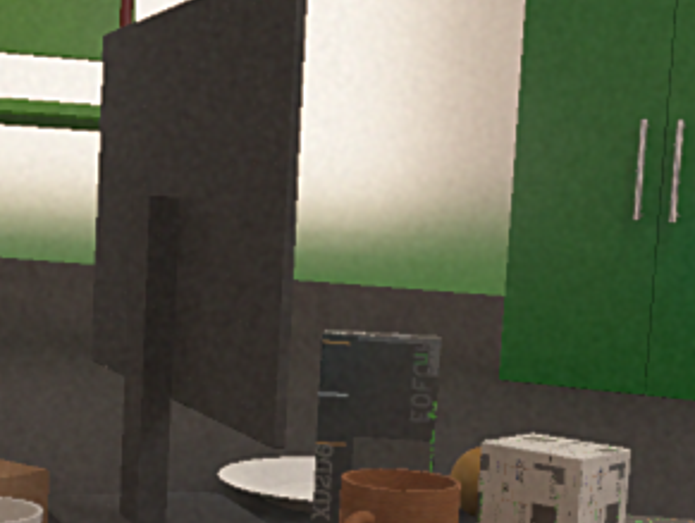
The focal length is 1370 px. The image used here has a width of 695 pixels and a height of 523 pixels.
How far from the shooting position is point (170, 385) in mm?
1113

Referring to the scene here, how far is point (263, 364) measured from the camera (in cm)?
92.5

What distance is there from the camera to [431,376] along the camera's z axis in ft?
3.521

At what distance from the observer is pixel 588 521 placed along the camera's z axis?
2.917 feet

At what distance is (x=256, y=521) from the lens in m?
1.155

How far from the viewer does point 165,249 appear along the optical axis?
3.631 ft

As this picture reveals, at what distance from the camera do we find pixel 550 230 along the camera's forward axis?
2.425 metres
